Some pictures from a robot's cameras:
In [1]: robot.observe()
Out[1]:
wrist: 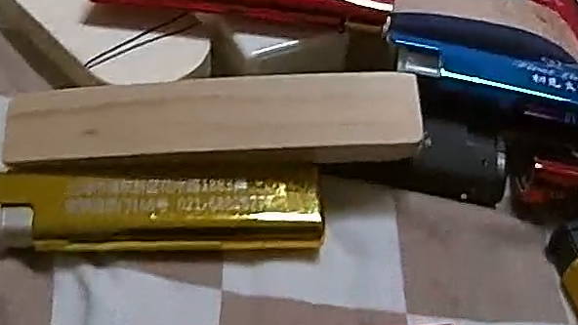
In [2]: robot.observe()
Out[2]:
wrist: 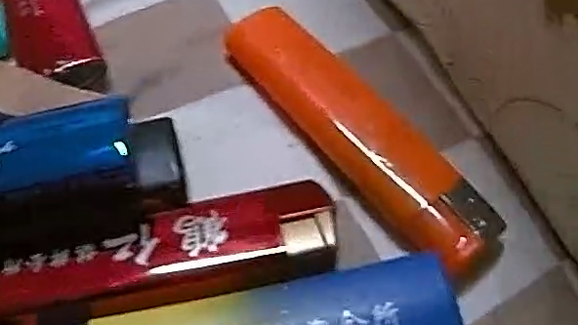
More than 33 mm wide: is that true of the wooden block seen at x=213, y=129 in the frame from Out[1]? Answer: nope
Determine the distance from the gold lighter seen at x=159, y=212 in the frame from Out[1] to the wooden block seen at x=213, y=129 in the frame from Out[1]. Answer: The distance is about 21 mm.
